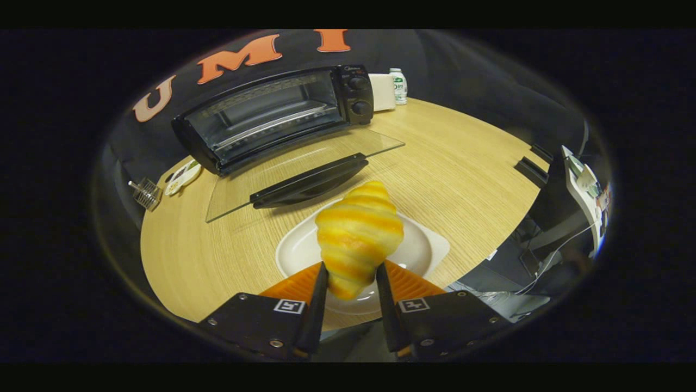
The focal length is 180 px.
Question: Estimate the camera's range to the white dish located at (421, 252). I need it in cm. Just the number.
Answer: 16.4

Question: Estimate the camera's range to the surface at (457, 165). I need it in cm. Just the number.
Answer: 25.3

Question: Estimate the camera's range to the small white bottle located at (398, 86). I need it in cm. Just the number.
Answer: 46.5

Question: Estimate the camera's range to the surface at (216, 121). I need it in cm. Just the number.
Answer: 30.4

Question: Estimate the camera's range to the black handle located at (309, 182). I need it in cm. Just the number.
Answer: 19.6

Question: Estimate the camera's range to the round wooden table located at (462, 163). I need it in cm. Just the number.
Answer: 25.5

